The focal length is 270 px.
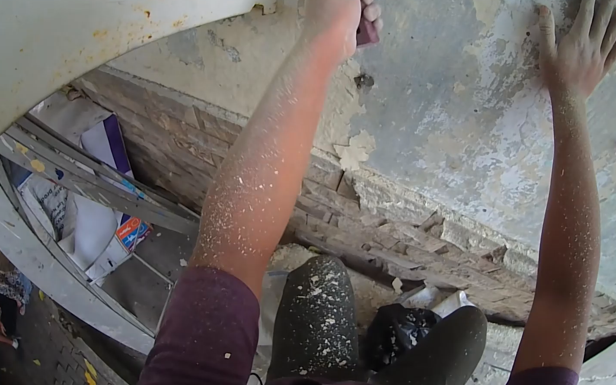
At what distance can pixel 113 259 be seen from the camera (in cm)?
123.9

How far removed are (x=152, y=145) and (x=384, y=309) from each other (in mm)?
1117

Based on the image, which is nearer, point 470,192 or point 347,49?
point 347,49

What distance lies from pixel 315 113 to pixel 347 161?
301mm

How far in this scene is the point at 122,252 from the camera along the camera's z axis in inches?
52.63

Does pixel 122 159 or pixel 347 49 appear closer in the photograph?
pixel 347 49

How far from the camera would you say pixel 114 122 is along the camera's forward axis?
0.964m

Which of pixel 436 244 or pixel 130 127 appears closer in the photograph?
pixel 436 244

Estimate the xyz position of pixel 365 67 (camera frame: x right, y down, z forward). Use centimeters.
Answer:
(8.0, -17.5, 34.0)

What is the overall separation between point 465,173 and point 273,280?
1.821 feet

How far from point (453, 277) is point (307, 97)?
2.612 feet

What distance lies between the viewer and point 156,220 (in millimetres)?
577

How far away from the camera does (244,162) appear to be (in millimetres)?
219

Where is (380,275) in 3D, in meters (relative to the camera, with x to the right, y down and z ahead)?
(0.307, 0.358, 1.072)

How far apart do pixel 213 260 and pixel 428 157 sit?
1.242 ft

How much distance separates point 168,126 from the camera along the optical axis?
2.518 ft

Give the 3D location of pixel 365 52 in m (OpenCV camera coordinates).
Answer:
(0.077, -0.189, 0.319)

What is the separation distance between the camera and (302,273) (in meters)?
0.617

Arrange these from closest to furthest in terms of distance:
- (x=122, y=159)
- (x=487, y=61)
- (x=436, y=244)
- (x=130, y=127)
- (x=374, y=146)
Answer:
1. (x=487, y=61)
2. (x=374, y=146)
3. (x=436, y=244)
4. (x=130, y=127)
5. (x=122, y=159)

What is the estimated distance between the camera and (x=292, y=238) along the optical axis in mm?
1059

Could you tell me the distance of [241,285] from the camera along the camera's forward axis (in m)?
0.219

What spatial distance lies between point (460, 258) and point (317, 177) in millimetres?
437

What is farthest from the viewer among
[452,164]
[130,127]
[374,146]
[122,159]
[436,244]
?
[122,159]
